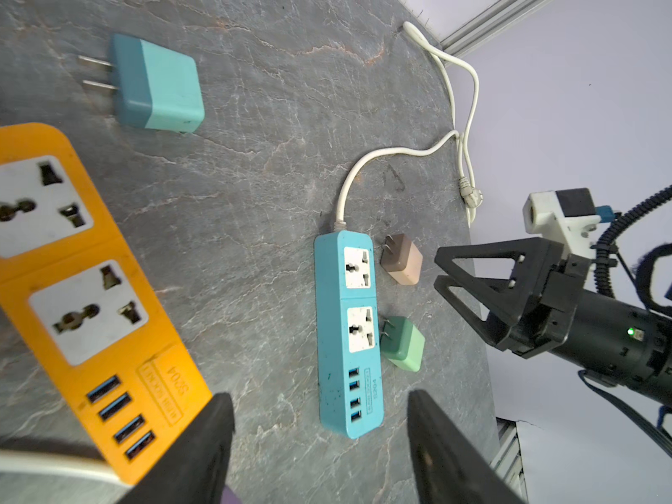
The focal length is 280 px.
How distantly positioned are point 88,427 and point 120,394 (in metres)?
0.015

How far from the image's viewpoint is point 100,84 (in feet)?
0.513

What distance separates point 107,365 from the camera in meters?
0.123

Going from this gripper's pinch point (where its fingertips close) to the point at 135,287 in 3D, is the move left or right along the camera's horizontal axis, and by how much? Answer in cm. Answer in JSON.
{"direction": "left", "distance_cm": 9.3}

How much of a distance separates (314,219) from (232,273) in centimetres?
9.6

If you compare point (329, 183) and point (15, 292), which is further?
point (329, 183)

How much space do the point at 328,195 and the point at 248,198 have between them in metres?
0.092

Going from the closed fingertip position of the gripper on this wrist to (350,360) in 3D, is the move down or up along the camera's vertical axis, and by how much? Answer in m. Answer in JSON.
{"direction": "down", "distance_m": 0.034}

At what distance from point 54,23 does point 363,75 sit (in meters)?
0.303

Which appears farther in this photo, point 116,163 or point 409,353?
point 409,353

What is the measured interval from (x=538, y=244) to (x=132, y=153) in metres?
0.290

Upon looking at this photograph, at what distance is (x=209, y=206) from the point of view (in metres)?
0.197

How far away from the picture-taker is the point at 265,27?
25.6 centimetres

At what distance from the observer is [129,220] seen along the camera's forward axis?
0.161 m

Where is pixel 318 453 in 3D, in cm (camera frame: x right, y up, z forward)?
(-1.6, -15.8, 23.9)

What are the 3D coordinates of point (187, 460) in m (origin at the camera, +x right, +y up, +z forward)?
(-0.034, -0.044, 0.063)

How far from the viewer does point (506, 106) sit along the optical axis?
56.0cm

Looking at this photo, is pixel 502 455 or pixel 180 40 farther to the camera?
pixel 502 455

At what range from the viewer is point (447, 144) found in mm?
523

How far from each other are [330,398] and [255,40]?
29.8cm

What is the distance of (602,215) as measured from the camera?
267mm

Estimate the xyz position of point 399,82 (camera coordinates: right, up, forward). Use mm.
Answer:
(91, 236, 426)

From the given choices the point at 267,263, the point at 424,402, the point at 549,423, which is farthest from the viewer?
the point at 549,423

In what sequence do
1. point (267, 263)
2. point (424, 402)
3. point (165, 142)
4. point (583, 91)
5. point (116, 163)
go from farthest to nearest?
1. point (583, 91)
2. point (267, 263)
3. point (165, 142)
4. point (116, 163)
5. point (424, 402)

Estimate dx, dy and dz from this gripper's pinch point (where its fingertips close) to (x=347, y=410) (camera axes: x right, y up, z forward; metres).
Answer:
(0.016, -0.068, 0.133)

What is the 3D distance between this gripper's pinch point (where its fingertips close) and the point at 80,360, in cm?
10.7

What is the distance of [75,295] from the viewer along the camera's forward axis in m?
0.118
